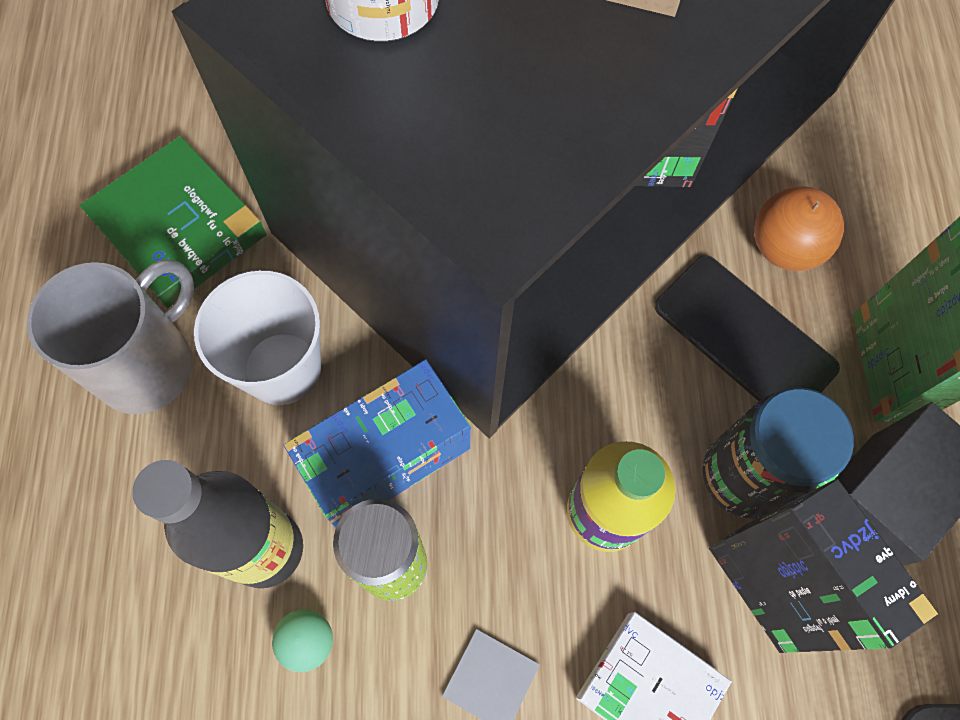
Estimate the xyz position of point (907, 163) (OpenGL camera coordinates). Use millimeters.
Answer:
(394, 181, -774)

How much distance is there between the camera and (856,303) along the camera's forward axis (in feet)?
2.379

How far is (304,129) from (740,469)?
36.4cm

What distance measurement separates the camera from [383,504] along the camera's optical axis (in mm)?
526

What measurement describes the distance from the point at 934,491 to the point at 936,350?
0.328 ft

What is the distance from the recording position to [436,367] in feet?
2.088

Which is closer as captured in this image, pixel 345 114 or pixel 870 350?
pixel 345 114

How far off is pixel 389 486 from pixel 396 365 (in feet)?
0.387

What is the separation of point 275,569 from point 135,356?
181mm

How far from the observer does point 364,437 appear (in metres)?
0.606

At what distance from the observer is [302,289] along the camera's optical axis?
623 millimetres

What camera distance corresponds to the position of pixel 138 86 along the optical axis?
2.594ft

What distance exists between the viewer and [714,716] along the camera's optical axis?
610 mm

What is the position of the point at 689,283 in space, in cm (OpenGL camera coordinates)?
(17.9, 6.6, -72.0)

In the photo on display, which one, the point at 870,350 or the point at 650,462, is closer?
the point at 650,462

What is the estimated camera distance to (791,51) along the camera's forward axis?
794mm

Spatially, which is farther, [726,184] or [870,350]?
[726,184]
